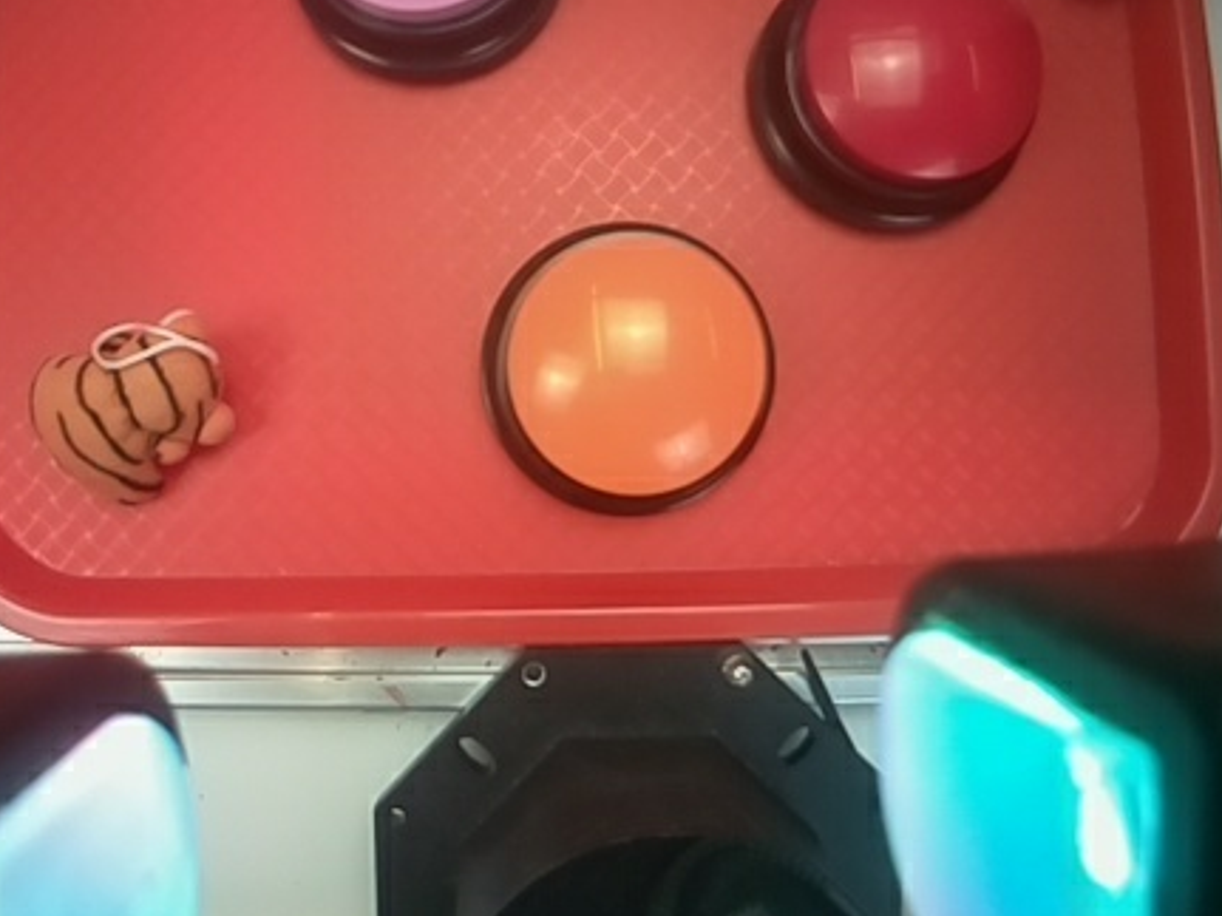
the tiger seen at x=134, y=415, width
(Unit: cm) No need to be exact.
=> 5
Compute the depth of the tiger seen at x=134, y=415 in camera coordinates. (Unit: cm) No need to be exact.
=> 26
